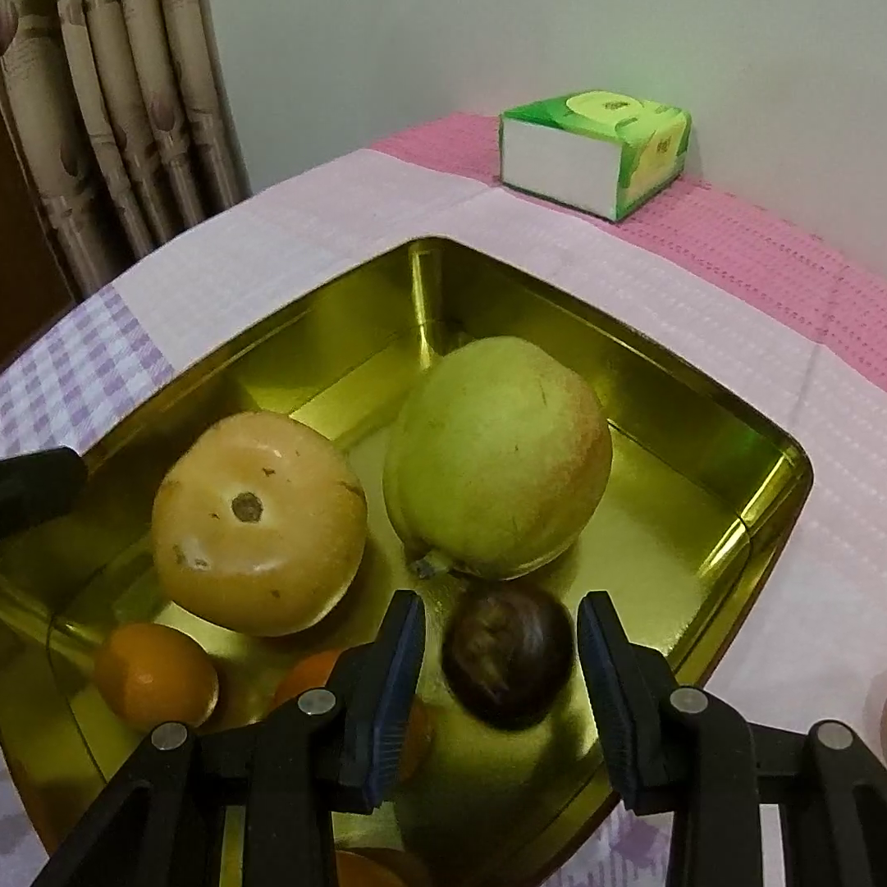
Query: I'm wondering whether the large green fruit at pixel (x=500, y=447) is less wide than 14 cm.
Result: Yes
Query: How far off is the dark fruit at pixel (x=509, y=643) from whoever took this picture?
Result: 12.7 cm
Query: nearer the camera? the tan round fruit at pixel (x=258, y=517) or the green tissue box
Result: The tan round fruit
